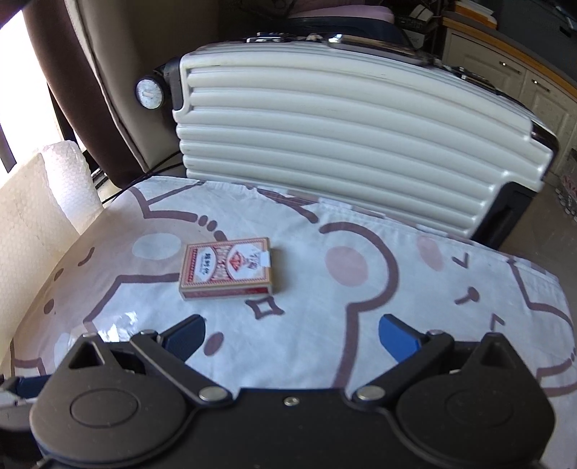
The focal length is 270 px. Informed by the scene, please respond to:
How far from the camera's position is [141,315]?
22.6 centimetres

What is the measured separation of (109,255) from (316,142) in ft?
0.92

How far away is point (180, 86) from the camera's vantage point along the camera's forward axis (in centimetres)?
25.8

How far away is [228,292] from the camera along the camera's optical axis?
0.24 meters

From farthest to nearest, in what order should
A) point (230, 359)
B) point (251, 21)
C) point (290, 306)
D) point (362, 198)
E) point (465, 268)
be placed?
1. point (251, 21)
2. point (362, 198)
3. point (465, 268)
4. point (290, 306)
5. point (230, 359)

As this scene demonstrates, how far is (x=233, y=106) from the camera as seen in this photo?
0.27 meters

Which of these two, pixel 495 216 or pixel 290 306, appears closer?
pixel 290 306

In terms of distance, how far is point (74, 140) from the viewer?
8.79 inches

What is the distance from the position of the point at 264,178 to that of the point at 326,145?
96 mm

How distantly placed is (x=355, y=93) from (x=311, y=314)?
214mm

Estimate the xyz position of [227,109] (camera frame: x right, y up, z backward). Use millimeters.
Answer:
(-77, 163, -273)

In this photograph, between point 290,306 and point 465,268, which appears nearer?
point 290,306

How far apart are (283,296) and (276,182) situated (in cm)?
15.8

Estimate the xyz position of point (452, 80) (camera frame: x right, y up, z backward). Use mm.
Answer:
(165, 177, -201)

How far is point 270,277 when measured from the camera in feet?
0.80

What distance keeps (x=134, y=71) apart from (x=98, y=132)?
0.11 m

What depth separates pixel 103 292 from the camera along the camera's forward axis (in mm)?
242

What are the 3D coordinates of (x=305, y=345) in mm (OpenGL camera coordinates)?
(10, -79, -215)

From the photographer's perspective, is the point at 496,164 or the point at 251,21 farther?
the point at 251,21

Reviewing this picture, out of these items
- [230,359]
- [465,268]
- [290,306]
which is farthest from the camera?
[465,268]

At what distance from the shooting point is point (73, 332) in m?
0.21

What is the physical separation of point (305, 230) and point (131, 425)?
264mm

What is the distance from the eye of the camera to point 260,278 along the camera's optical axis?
0.789 feet
